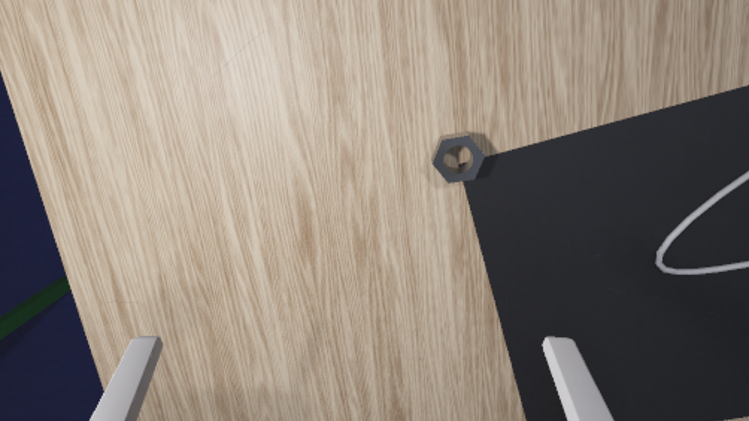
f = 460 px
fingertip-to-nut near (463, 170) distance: 22 centimetres
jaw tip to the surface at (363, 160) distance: 23 centimetres
